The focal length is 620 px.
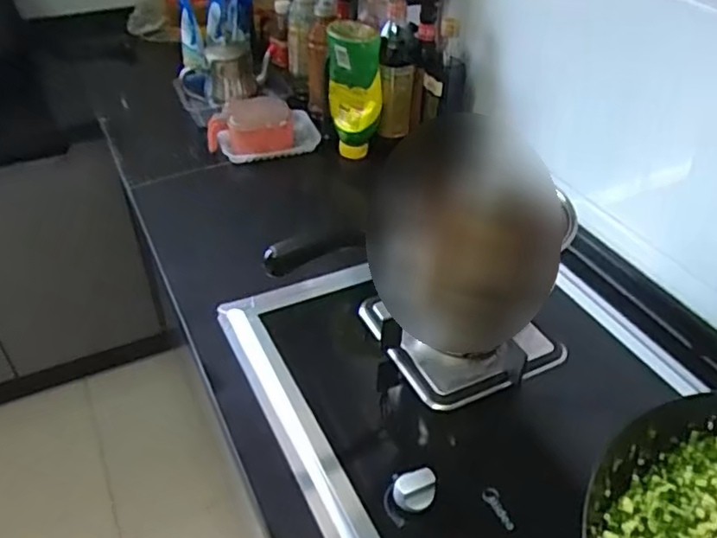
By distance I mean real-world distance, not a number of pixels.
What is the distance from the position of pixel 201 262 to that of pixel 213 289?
65 mm

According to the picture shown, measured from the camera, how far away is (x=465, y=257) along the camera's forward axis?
67.9cm

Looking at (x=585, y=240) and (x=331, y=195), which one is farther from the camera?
(x=331, y=195)

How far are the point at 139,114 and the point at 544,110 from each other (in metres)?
0.991

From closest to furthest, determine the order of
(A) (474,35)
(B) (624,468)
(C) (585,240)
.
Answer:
(B) (624,468) → (C) (585,240) → (A) (474,35)

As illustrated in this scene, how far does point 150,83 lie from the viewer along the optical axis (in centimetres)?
151.2

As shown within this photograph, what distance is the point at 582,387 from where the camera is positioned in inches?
33.61

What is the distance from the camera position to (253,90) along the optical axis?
1352 millimetres

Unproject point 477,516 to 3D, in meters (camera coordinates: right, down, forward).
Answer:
(0.168, 0.350, 0.877)

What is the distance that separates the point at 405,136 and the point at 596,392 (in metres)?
0.565

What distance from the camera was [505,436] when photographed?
34.87 inches

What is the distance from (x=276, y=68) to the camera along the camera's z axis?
1.366 m

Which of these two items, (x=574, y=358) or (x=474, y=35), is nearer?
(x=574, y=358)

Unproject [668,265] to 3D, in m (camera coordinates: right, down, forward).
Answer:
(0.418, -0.004, 0.836)

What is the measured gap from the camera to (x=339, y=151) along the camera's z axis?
117.7 cm

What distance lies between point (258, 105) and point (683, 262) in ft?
2.514

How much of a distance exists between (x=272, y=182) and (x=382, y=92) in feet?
1.061

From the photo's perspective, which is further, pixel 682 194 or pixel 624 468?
pixel 682 194

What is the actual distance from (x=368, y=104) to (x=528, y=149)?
11.35 inches

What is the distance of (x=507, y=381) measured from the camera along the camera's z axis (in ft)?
2.339

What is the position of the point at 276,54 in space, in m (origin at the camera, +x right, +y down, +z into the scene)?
(-0.182, -0.473, 1.366)

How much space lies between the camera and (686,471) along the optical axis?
515mm

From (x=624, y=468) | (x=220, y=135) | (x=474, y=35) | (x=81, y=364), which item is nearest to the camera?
(x=624, y=468)
